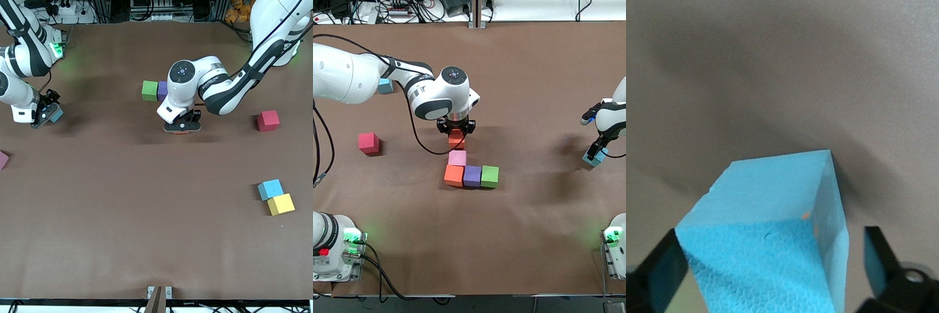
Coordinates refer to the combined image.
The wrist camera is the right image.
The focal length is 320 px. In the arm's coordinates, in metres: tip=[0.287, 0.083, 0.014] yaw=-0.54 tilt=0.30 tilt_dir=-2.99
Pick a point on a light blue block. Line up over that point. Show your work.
Light blue block: at (771, 236)
Where the gripper would land: (776, 233)
Offset right in the image ≈ 0.011 m
Offset up in the image ≈ 0.032 m
Image right, in the arm's axes = (cos(yaw), sin(yaw)) = (cos(-0.54), sin(-0.54)) = (0.858, -0.514)
Image up, in the arm's axes = (-sin(yaw), cos(yaw)) = (0.514, 0.858)
Move = offset right · image right + offset up · image up = 0.011 · (0.858, -0.514) + 0.032 · (0.514, 0.858) = (0.026, 0.022) m
Target = tip + move = (0.287, 0.083) + (0.026, 0.022) = (0.313, 0.105) m
Distance to move = √(0.026² + 0.022²) = 0.034 m
Lined up to begin with (within 0.02 m)? 0.034 ≥ 0.02, so no
